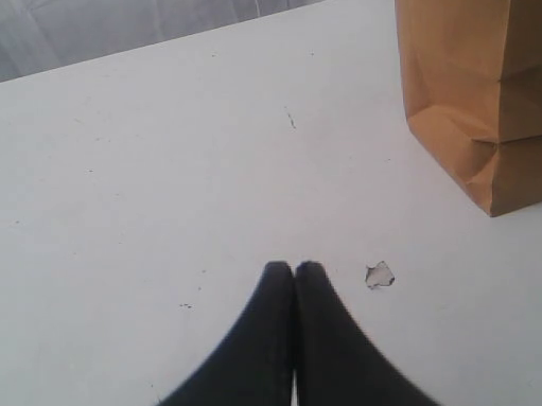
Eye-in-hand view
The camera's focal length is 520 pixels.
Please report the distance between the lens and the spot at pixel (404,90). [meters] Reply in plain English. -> In this image, the depth of the spot at pixel (404,90) is roughly 0.457 meters.
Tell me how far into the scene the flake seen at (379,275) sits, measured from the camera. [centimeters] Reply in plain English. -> In camera coordinates, the flake seen at (379,275) has a depth of 38.8 centimeters.
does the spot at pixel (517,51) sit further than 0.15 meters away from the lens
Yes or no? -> yes
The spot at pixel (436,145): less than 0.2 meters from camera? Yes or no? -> no
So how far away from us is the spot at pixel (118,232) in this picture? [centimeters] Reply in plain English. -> Seen from the camera, the spot at pixel (118,232) lies at a depth of 47.5 centimeters.
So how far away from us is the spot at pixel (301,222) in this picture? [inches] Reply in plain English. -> The estimated depth of the spot at pixel (301,222) from the camera is 17.3 inches.
